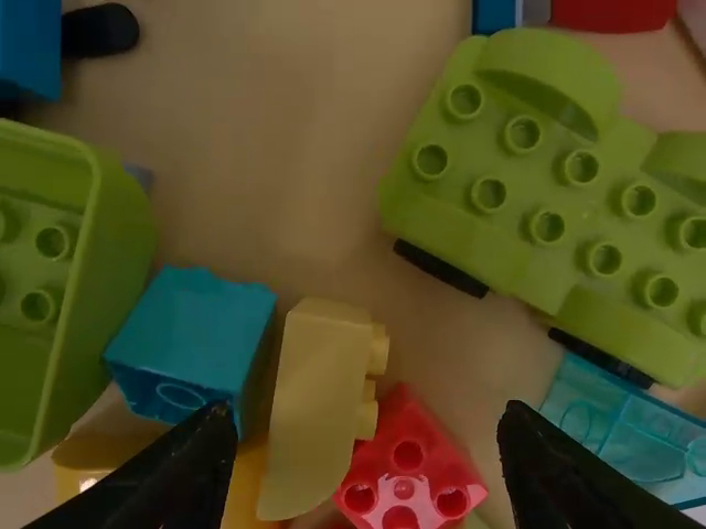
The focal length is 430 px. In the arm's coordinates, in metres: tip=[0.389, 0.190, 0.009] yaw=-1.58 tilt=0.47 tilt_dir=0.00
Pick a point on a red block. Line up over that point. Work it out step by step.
Red block: at (409, 468)
Spot straight below the gripper: (364, 419)
Offset right in the image: about 0.011 m
Offset up in the image: about -0.016 m
Image right, in the arm's axes = (cos(yaw), sin(yaw)) = (cos(-1.58), sin(-1.58)) = (-0.009, -1.000)
Image up, in the arm's axes = (-sin(yaw), cos(yaw)) = (1.000, -0.009)
Move = offset right * image right + offset up * image up = 0.011 * (-0.009, -1.000) + (-0.016) * (1.000, -0.009) = (-0.016, -0.011) m
New position = tip + move = (0.389, 0.190) + (-0.016, -0.011) = (0.373, 0.179) m
Distance to move = sqrt((-0.016)^2 + (-0.011)^2) = 0.019 m
Lined up already (within 0.02 m)? 0.019 < 0.02, so yes
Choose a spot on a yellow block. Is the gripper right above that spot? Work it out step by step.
Yellow block: at (314, 407)
Spot straight below the gripper: (364, 419)
Offset right in the image: about -0.012 m
Offset up in the image: about 0.003 m
Image right, in the arm's axes = (cos(yaw), sin(yaw)) = (cos(-1.58), sin(-1.58)) = (-0.009, -1.000)
Image up, in the arm's axes = (-sin(yaw), cos(yaw)) = (1.000, -0.009)
Move = offset right * image right + offset up * image up = -0.012 * (-0.009, -1.000) + 0.003 * (1.000, -0.009) = (0.003, 0.012) m
New position = tip + move = (0.389, 0.190) + (0.003, 0.012) = (0.392, 0.202) m
Distance to move = sqrt(0.003^2 + 0.012^2) = 0.012 m
Lined up (within 0.02 m)? 0.012 < 0.02, so yes
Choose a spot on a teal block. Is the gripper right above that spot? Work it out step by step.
Teal block: at (192, 336)
Spot straight below the gripper: (364, 419)
Offset right in the image: about -0.043 m
Offset up in the image: about 0.018 m
Image right, in the arm's axes = (cos(yaw), sin(yaw)) = (cos(-1.58), sin(-1.58)) = (-0.009, -1.000)
Image up, in the arm's axes = (-sin(yaw), cos(yaw)) = (1.000, -0.009)
Move = offset right * image right + offset up * image up = -0.043 * (-0.009, -1.000) + 0.018 * (1.000, -0.009) = (0.018, 0.043) m
New position = tip + move = (0.389, 0.190) + (0.018, 0.043) = (0.407, 0.233) m
Distance to move = sqrt(0.018^2 + 0.043^2) = 0.047 m
Lined up (within 0.02 m)? 0.047 >= 0.02, so no
